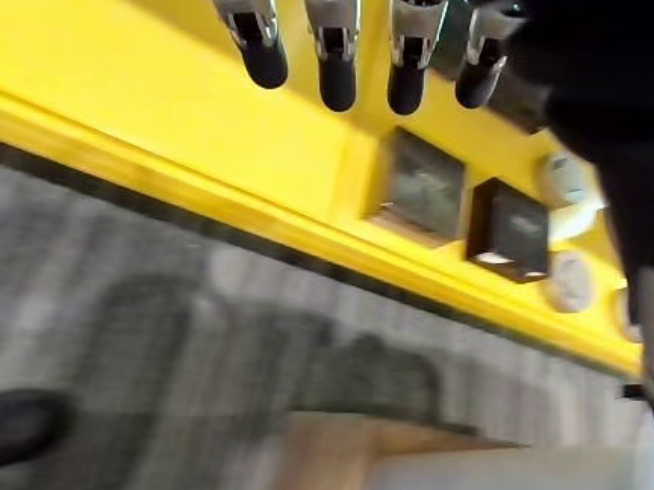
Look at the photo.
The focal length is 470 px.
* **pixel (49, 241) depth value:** 54.5 cm
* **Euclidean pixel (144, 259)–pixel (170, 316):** 7.2 cm
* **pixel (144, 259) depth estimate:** 57.6 cm
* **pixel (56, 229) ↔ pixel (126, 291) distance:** 9.7 cm
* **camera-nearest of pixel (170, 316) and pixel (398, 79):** pixel (398, 79)
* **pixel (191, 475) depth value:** 53.9 cm
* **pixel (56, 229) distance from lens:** 55.1 cm
